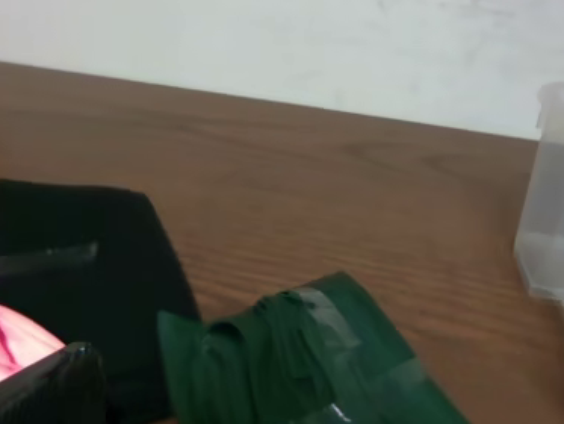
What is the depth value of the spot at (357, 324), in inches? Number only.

10.3

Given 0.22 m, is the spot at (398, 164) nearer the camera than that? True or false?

false

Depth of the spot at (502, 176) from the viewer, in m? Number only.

0.498

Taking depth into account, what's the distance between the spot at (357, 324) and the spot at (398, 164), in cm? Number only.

27.8

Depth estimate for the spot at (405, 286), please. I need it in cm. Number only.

35.2

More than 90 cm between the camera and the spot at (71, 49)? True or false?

false

